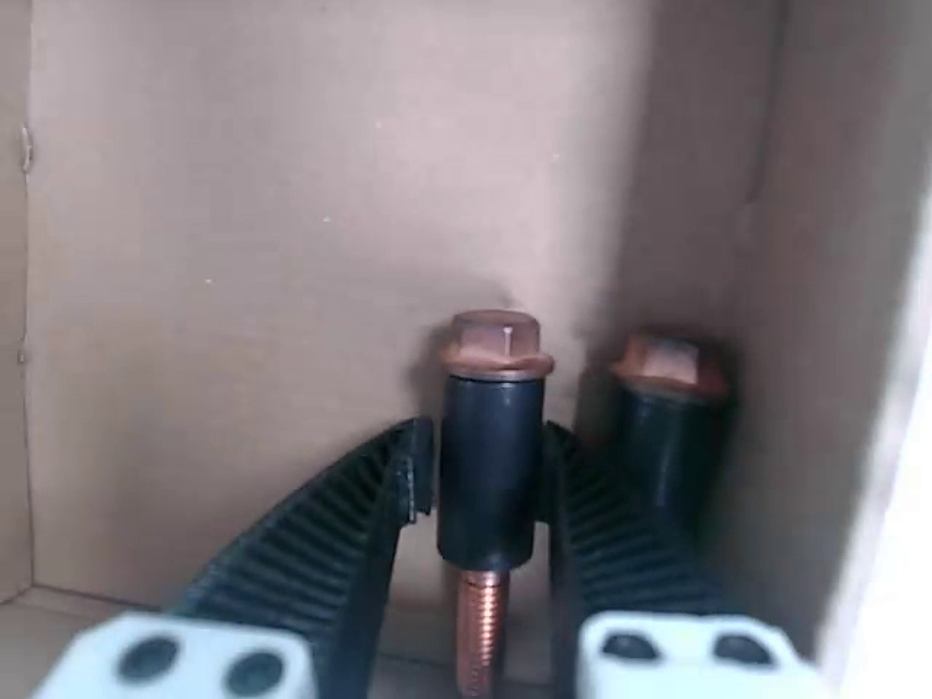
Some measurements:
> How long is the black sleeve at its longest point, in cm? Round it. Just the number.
4
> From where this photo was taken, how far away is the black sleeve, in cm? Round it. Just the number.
12
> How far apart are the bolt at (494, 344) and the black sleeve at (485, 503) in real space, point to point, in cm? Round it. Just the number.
3
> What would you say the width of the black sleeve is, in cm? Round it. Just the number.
2
